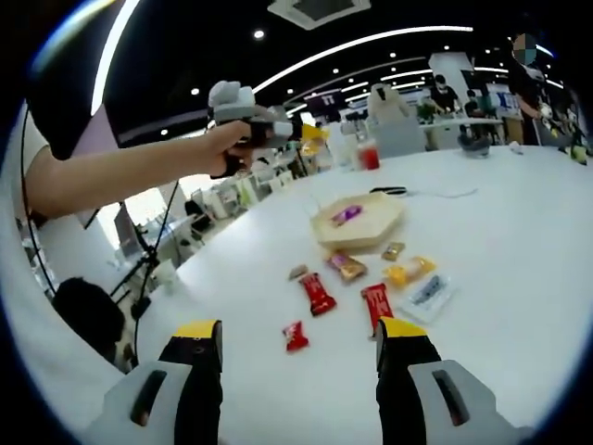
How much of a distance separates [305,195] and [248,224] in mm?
268

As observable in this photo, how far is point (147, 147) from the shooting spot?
0.191m

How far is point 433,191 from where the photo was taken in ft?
1.396

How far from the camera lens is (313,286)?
0.291 metres

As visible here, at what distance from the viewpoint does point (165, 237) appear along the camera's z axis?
5.512ft

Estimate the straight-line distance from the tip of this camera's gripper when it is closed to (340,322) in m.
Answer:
0.125

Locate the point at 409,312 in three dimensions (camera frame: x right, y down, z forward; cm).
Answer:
(12.7, 9.7, 19.0)

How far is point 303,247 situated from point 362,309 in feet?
0.751

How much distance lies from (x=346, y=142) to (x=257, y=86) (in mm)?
4029

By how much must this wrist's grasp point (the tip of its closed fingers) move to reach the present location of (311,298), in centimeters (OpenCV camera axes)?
(0.5, 4.3, 14.5)

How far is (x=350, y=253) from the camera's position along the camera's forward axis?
0.351 metres

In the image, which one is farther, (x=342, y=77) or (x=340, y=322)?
(x=342, y=77)

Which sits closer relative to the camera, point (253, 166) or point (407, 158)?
point (407, 158)

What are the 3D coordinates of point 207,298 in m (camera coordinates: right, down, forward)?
(-0.211, 0.153, 0.390)

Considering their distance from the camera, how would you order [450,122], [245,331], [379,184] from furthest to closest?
1. [450,122]
2. [379,184]
3. [245,331]

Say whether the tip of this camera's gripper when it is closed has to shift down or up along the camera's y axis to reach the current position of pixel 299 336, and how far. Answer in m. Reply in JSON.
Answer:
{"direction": "down", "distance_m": 0.076}

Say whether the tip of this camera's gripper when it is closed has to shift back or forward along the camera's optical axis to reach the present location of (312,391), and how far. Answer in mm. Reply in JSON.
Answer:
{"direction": "forward", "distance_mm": 26}

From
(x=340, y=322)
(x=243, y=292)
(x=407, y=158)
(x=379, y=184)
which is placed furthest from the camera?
(x=407, y=158)

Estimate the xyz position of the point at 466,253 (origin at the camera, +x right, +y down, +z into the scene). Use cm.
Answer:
(25.4, 3.6, 21.9)

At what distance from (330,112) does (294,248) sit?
9.189 ft

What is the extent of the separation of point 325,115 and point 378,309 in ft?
9.780

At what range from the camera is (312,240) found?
45.0 centimetres

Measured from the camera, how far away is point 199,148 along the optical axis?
22.8 cm

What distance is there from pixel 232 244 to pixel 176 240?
1.903m

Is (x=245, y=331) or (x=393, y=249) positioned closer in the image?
(x=245, y=331)

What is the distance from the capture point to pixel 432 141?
2.126 metres

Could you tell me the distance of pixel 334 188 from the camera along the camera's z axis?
74.5cm
